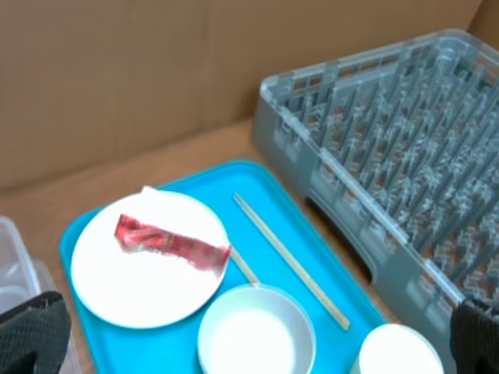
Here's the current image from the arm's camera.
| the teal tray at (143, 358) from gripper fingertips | 0.40 metres |
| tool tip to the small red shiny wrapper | 0.40 metres |
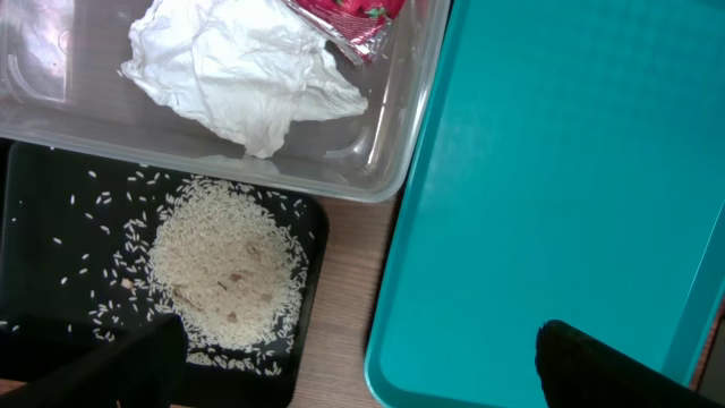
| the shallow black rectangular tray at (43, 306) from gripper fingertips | 0.35 metres |
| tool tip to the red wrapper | 0.23 metres |
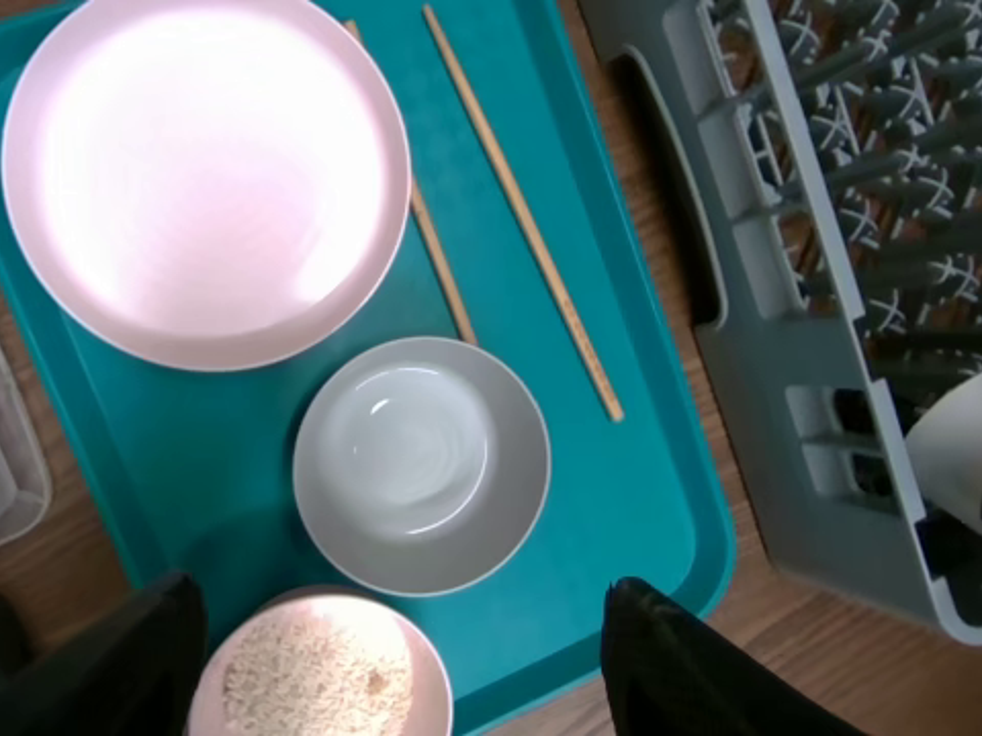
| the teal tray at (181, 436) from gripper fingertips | 0.26 metres |
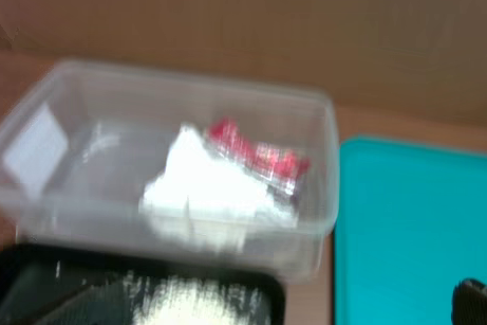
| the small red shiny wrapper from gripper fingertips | 0.34 metres |
